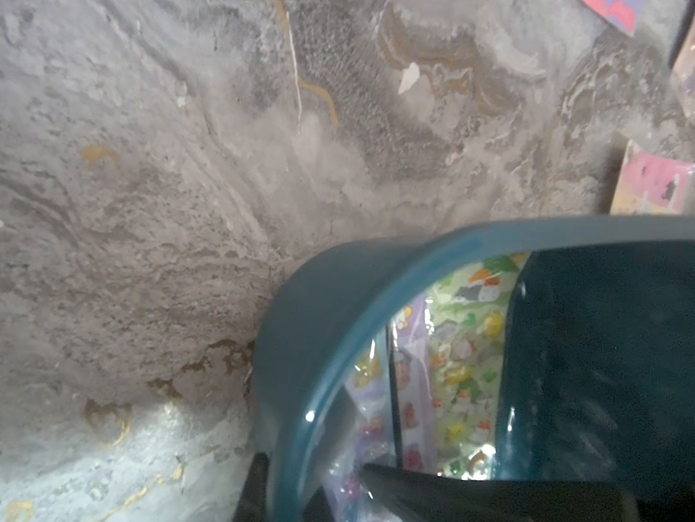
Given point (548, 212) and point (291, 138), return the one farther from the camera.
Point (548, 212) is the more distant one.

Can you tell how far point (2, 415) is from the camera? Measure in meters. A rough figure will do.
0.08 m or so.

How far off is point (231, 423) from whoever took this picture? Measure in meters. A rough figure will do.
Depth: 0.12 m.

I'd like the distance from the camera to point (77, 370). Measure in meters. A rough figure will do.
I'd say 0.09 m.

